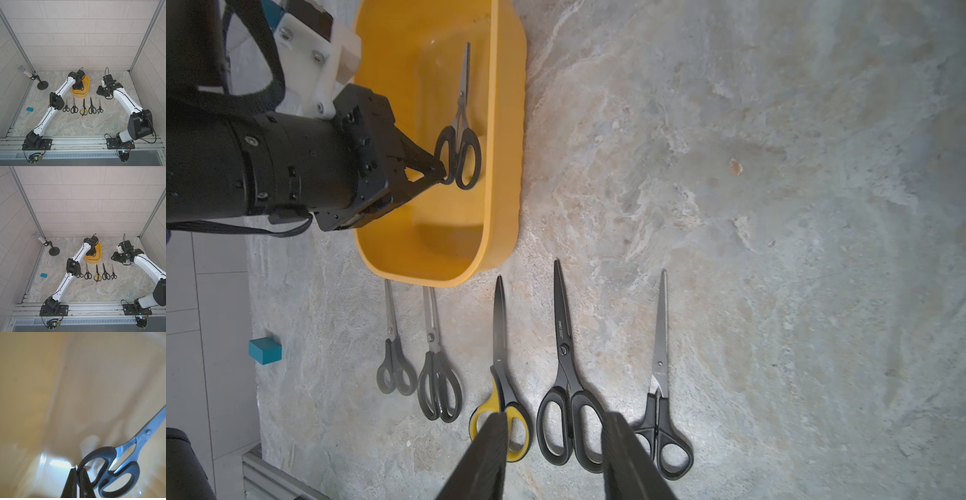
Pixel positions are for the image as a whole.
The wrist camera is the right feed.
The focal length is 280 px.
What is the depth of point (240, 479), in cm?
58.6
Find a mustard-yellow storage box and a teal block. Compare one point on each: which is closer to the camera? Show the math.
Mustard-yellow storage box: at (508, 130), depth ≈ 22.5 cm
Teal block: at (265, 349), depth ≈ 48.1 cm
Comparison: 22.5 < 48.1
Closer to the camera: mustard-yellow storage box
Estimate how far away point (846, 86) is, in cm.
17.1
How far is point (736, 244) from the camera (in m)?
0.200
